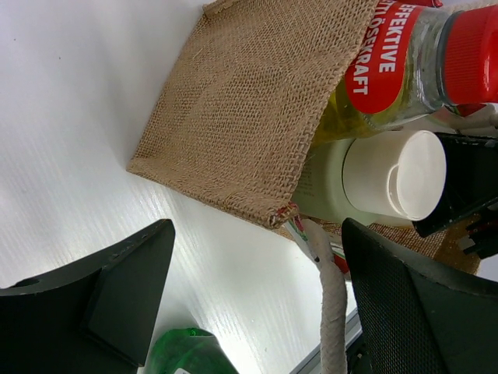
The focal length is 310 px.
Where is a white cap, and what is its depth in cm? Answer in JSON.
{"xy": [394, 169], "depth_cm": 14.6}
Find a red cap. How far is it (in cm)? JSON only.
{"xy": [471, 58], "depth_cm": 9.5}
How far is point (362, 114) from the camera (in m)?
0.119
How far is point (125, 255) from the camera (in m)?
0.098
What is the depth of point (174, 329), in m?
0.254
